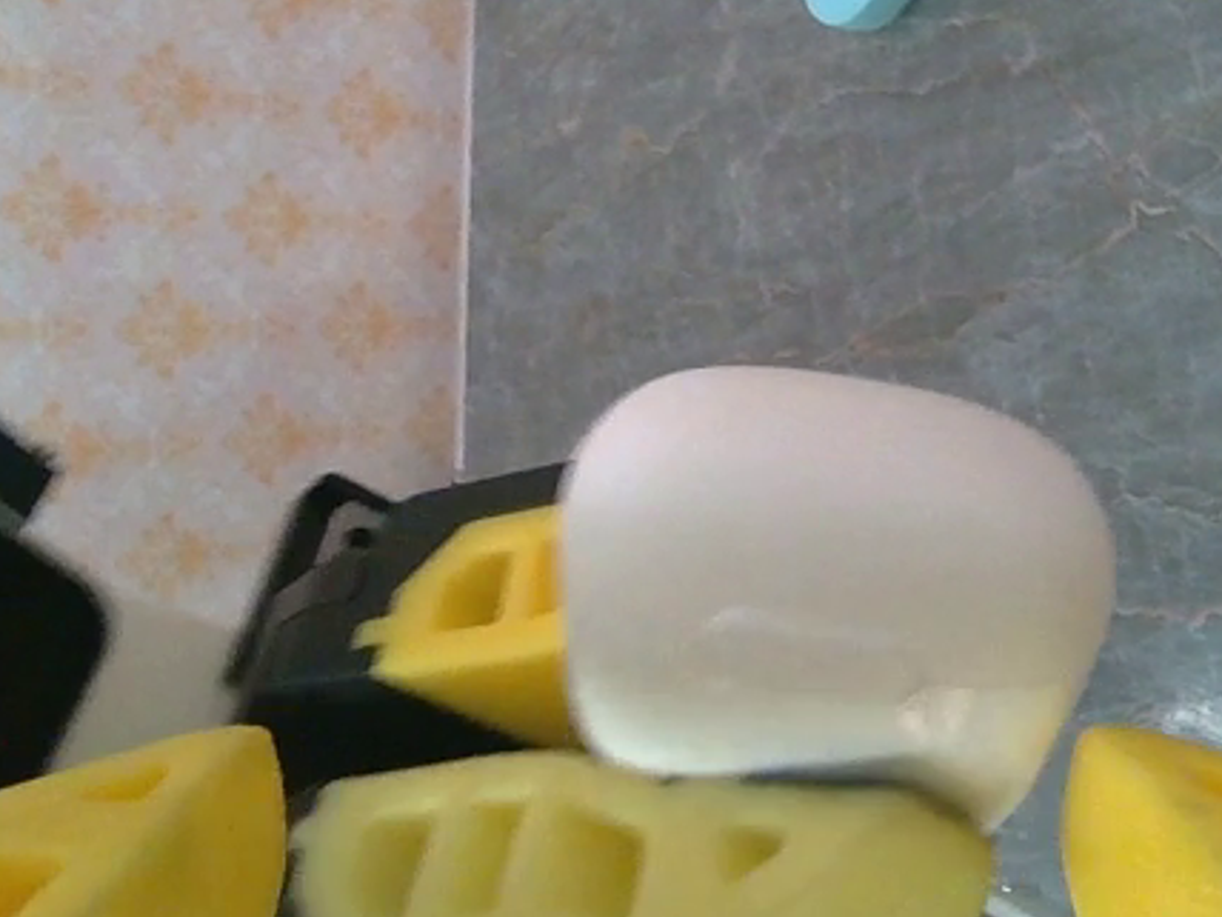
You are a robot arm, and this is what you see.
> Jaw opening for the white charging case?
1.7 inches
